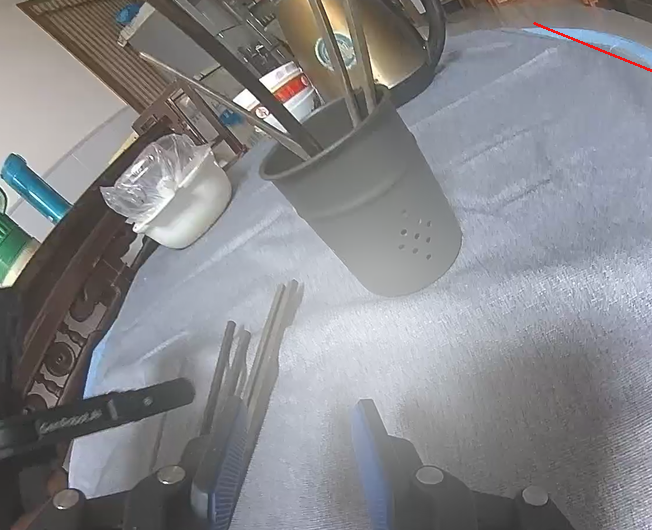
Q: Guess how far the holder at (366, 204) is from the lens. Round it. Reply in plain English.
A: The z-distance from the camera to the holder at (366, 204) is 17 cm.
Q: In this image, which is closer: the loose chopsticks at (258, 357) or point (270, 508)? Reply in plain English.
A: Depth-wise, of the loose chopsticks at (258, 357) and point (270, 508), the nearer is point (270, 508).
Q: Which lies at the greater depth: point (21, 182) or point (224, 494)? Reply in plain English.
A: Between point (21, 182) and point (224, 494), the one lying at greater depth is point (21, 182).
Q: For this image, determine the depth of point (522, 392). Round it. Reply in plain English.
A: The picture puts point (522, 392) at a depth of 13 cm.
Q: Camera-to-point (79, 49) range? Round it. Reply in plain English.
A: Along the camera's viewing axis, point (79, 49) is 189 cm out.
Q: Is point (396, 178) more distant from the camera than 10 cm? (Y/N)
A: Y
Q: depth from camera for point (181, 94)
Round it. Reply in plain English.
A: Looking through the camera, point (181, 94) is about 148 cm away.
